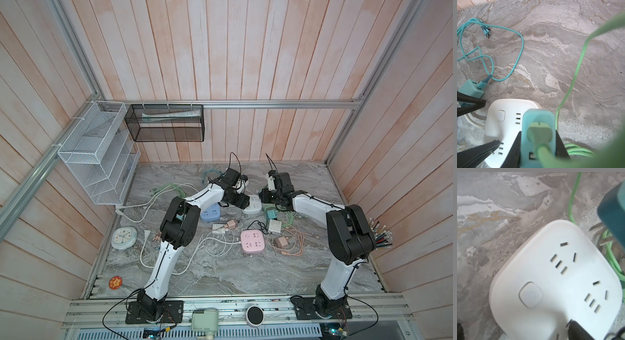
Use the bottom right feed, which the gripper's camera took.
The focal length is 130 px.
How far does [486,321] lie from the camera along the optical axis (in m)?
0.10

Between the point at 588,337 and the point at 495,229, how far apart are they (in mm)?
103

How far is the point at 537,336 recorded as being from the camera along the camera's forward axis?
0.09 m

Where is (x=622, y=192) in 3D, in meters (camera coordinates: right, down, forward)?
(0.041, -0.031, 0.077)

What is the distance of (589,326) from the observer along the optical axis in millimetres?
110

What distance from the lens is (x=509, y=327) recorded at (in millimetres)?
85

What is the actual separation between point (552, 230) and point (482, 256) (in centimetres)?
6.4

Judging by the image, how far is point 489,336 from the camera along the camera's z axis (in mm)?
105

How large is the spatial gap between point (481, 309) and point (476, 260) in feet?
0.13

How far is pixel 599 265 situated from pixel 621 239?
1.38 inches

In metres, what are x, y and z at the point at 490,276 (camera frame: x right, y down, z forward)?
(-0.046, 0.018, 0.109)

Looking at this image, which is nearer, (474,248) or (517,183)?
(474,248)

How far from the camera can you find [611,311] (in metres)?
0.12

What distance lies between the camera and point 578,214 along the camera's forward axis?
156mm

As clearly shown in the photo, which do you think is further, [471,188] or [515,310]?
[471,188]

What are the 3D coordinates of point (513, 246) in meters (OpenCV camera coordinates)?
(-0.027, -0.008, 0.121)

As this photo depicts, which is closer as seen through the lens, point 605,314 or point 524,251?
point 524,251

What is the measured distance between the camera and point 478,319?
4.04 inches

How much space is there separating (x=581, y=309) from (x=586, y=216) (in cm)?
9.9

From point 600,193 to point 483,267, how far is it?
0.524 ft

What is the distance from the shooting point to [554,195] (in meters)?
0.14
